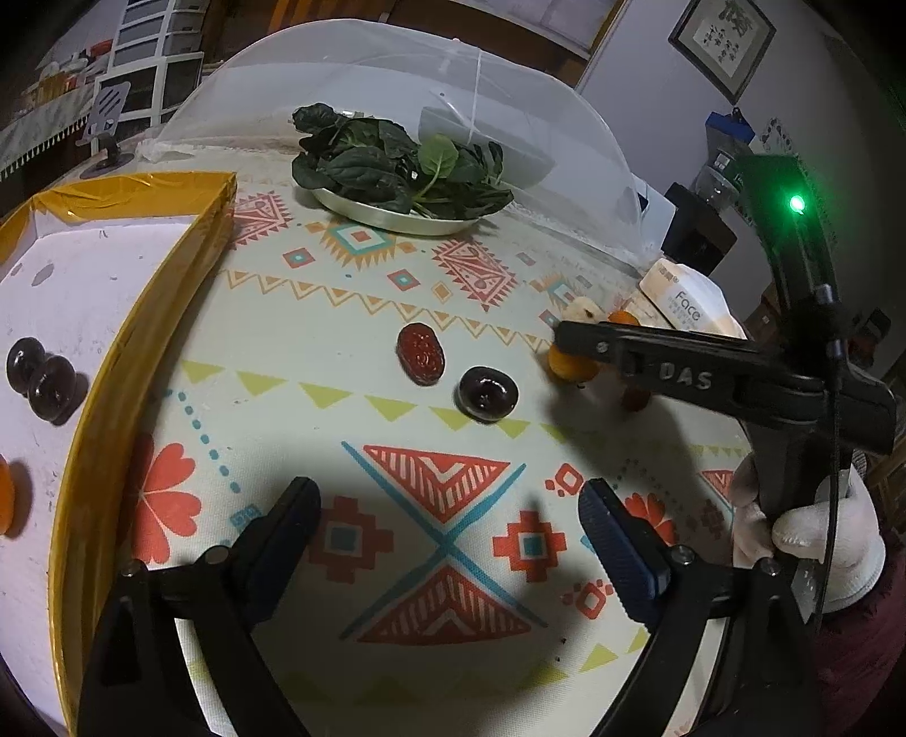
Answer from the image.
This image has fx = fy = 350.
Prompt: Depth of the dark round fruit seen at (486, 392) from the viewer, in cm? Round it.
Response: about 16 cm

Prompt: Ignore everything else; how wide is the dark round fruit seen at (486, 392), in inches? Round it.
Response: about 1 in

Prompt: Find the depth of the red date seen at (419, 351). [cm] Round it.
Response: about 16 cm

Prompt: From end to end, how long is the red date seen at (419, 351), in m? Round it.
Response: about 0.03 m

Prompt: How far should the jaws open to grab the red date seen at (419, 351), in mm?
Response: about 21 mm

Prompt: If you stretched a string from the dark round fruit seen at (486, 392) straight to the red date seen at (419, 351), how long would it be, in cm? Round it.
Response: about 4 cm

